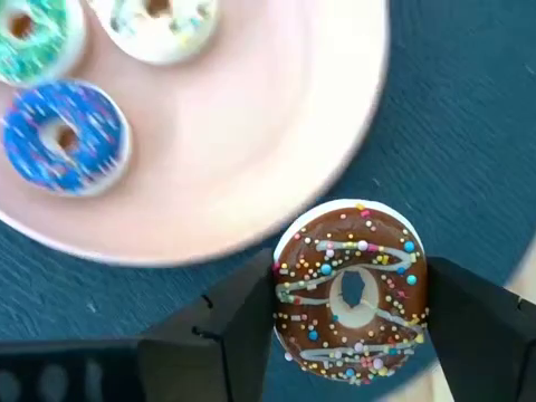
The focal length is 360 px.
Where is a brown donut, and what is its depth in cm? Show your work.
Pixel: (350, 344)
Edges: (278, 294), (426, 290)
Apparent span = √((426 - 278)² + (294 - 290)²) = 148 px
Actual span ≈ 3.7 cm
Depth = focal length · actual span / apparent span = 360 · 3.7 / 148 = 9.0 cm
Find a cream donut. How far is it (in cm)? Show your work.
Pixel: (161, 29)
Edges: (107, 32), (213, 32)
Apparent span = 213 - 107 = 106 px
Actual span ≈ 4.2 cm
Depth = focal length · actual span / apparent span = 360 · 4.2 / 106 = 14.3 cm
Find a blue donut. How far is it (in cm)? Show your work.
Pixel: (66, 104)
Edges: (3, 137), (127, 137)
Apparent span = 127 - 3 = 124 px
Actual span ≈ 4.7 cm
Depth = focal length · actual span / apparent span = 360 · 4.7 / 124 = 13.6 cm
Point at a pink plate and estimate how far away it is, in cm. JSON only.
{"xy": [250, 116], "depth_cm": 16.5}
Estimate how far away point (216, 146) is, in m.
0.16
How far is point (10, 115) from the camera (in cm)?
14.4
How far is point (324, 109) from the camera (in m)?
0.16
